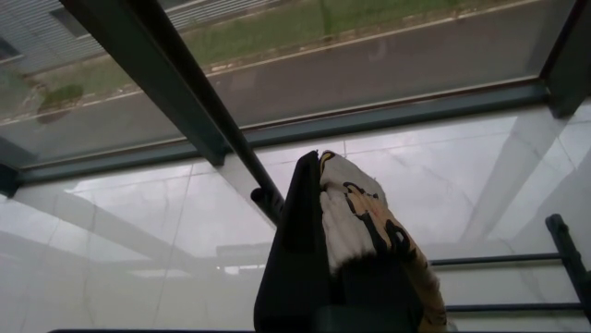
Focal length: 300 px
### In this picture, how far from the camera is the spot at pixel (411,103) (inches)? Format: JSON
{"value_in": 52.9}

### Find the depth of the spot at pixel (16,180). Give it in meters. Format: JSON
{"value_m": 1.944}

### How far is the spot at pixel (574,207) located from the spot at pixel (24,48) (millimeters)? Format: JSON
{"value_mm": 2109}

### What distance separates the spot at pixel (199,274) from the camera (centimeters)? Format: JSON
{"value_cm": 127.1}

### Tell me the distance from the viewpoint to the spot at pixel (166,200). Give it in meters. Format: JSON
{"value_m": 1.533}

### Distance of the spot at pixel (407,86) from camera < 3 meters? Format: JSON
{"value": true}

